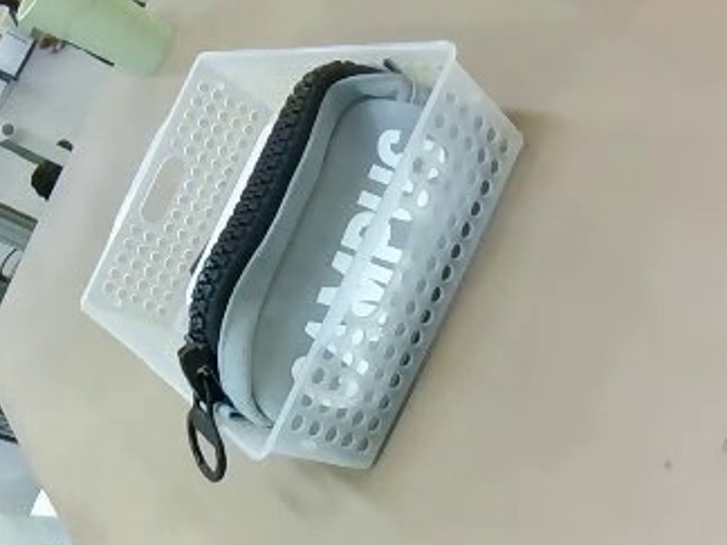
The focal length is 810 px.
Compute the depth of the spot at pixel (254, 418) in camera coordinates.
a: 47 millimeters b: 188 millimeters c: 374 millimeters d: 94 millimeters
c: 374 millimeters

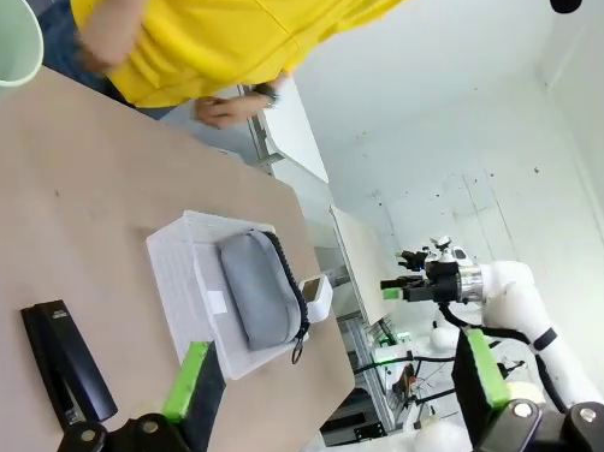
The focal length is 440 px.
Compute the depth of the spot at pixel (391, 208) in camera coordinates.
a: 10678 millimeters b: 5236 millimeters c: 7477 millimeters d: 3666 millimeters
d: 3666 millimeters

